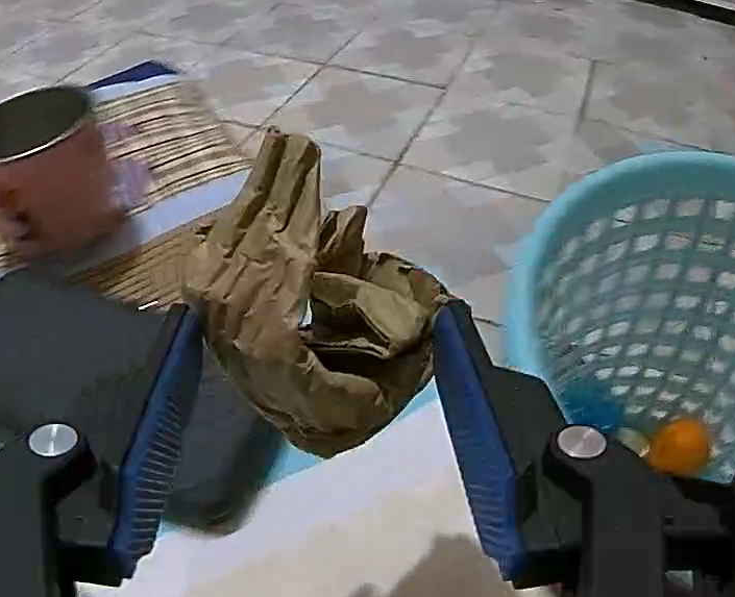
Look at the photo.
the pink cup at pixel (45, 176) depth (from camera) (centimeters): 26
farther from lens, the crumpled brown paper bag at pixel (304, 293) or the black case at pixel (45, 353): black case
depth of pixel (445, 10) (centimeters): 166
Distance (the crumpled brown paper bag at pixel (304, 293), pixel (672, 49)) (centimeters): 177
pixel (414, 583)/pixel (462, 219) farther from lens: pixel (462, 219)
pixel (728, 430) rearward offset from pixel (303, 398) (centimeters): 30
